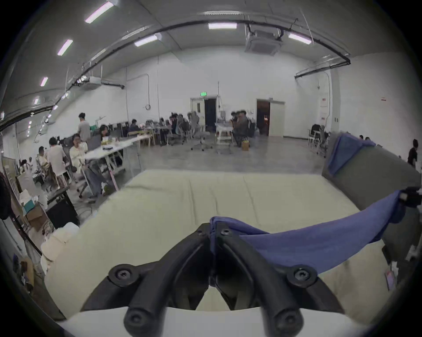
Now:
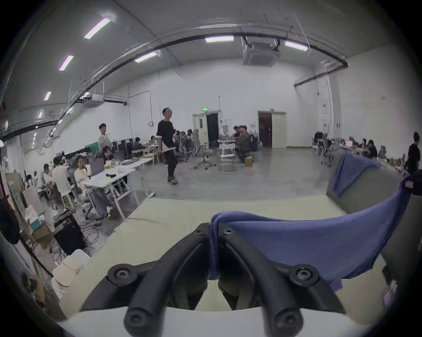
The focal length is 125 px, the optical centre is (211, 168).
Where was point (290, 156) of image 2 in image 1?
[286, 145]
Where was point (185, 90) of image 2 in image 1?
[184, 74]
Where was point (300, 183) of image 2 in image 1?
[295, 168]
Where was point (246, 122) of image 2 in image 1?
[245, 108]
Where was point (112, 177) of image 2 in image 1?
[109, 150]
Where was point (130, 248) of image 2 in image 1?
[124, 213]
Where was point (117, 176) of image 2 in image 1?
[114, 149]
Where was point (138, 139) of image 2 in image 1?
[134, 121]
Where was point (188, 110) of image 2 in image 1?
[186, 94]
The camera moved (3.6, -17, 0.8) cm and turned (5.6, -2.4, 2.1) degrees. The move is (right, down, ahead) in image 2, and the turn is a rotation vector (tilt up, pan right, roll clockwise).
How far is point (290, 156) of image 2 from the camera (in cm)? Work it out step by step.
Same point in image 1: (286, 145)
Lens distortion: too large to triangulate
Depth by eye ~ 459.7 cm
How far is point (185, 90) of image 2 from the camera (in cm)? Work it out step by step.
Same point in image 1: (184, 74)
Lens distortion: too large to triangulate
Depth by eye ~ 597.3 cm
